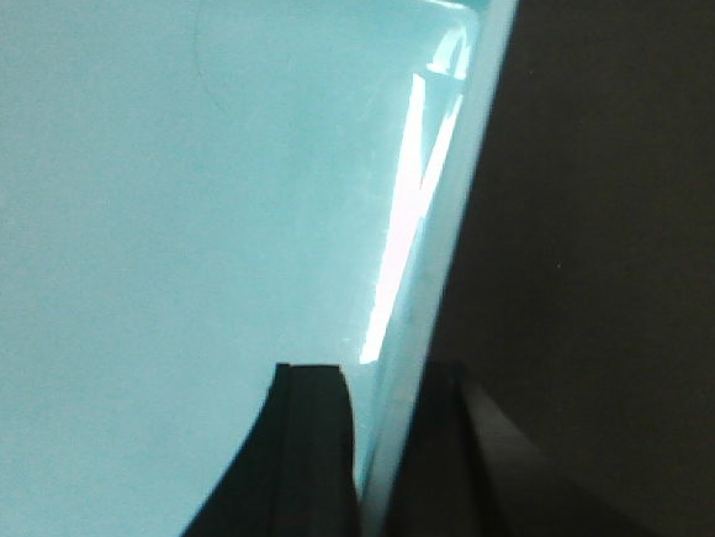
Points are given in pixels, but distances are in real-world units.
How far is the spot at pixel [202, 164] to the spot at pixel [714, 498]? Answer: 38.4 cm
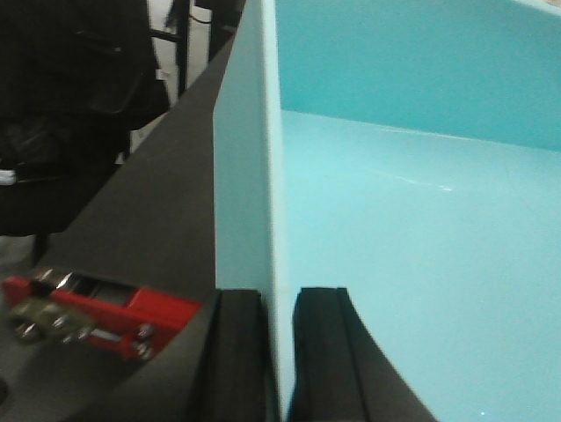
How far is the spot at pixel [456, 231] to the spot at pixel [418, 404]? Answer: 20.0 cm
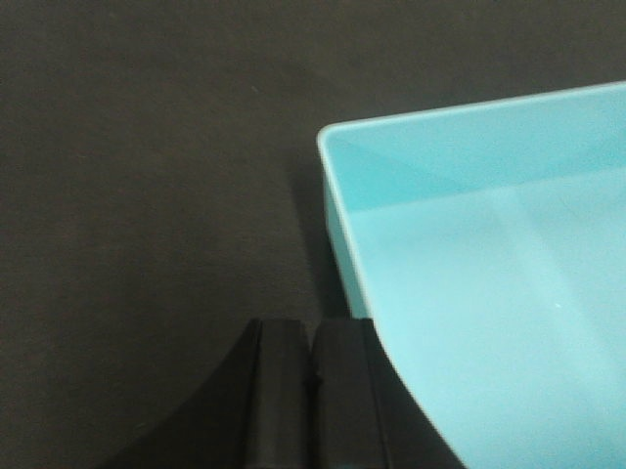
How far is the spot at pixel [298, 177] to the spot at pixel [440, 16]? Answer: 26.6 cm
